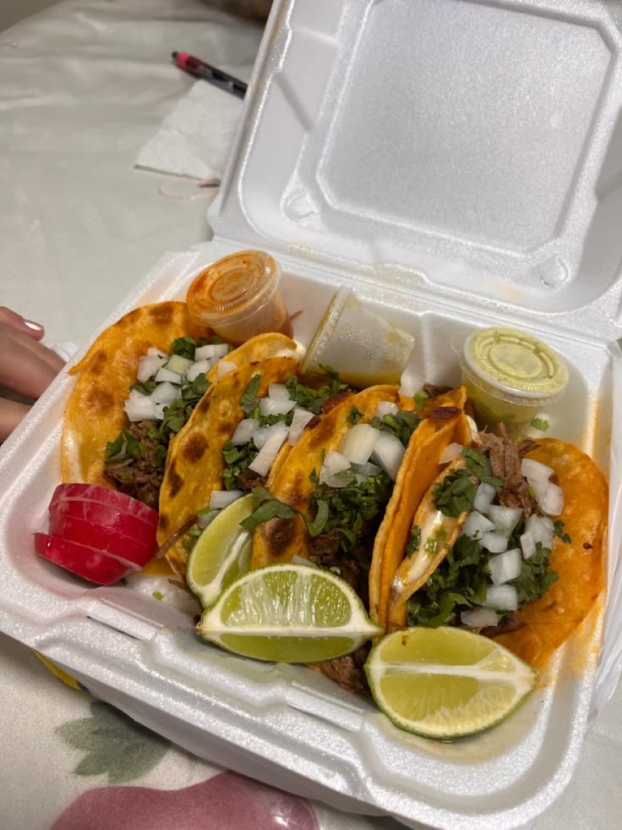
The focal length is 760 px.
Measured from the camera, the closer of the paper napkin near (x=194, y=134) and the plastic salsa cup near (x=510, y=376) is the plastic salsa cup.
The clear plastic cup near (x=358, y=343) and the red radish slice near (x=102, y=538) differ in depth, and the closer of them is the red radish slice.
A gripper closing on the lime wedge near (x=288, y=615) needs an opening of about 32 millimeters.
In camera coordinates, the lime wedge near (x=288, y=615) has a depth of 252 millimeters.
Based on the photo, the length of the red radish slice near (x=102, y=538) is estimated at 39 millimeters.
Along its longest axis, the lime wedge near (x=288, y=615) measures 59 millimeters.
